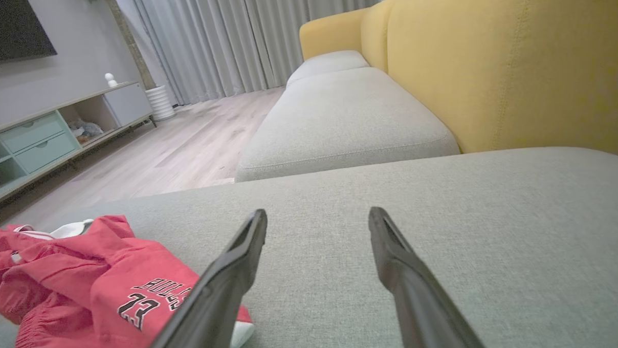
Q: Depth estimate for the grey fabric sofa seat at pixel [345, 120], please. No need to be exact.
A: approx. 70 centimetres
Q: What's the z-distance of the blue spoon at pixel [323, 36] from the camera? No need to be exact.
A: no blue spoon in view
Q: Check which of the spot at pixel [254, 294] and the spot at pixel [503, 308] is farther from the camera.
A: the spot at pixel [254, 294]
